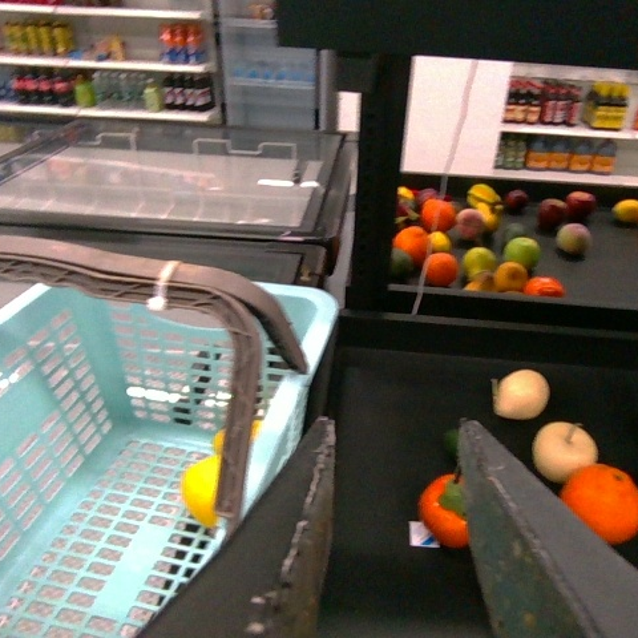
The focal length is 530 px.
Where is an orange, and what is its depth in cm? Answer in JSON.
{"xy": [598, 492], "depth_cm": 64.4}
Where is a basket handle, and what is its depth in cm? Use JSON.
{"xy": [100, 273], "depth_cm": 27.7}
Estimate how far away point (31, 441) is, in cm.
46.6
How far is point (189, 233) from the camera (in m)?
1.049
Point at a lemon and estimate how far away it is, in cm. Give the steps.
Location: (200, 479)
Endpoints: (198, 521), (201, 460)
Size in pixels = √((201 − 198)² + (521 − 460)²) = 61 px
True size ≈ 5.3 cm
Distance from the camera = focal length × true size / size in pixels = 530 × 5.3 / 61 = 46.0 cm
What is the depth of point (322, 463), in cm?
8.6
